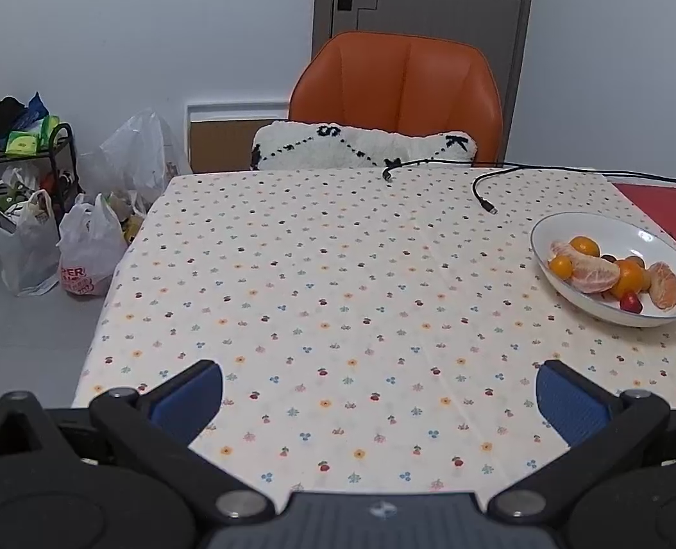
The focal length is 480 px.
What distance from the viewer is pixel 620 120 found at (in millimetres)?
1242

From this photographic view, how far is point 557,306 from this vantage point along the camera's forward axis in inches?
17.34

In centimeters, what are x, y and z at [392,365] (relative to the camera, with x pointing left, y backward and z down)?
(-4.3, -37.5, 7.3)

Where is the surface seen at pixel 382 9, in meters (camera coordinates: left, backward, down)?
(-0.153, -1.619, -1.009)

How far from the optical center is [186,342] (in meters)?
0.386

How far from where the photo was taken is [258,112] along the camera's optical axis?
1758 mm

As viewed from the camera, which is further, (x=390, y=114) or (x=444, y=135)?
(x=390, y=114)

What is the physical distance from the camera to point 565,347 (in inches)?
15.40

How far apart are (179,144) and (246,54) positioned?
0.426m

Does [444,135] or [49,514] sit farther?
[444,135]

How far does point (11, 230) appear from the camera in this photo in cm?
145.4

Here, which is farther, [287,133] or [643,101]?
[643,101]

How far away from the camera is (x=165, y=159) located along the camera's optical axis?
63.07 inches

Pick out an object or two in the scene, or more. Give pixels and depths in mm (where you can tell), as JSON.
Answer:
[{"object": "orange chair", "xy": [397, 92], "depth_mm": 1042}, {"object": "white bowl", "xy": [640, 240], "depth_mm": 497}, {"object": "black cable", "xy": [486, 204]}]

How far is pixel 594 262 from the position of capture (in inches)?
17.18

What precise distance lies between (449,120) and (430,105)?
0.058 m

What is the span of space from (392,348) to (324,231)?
198 millimetres

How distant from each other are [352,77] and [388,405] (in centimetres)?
87.5
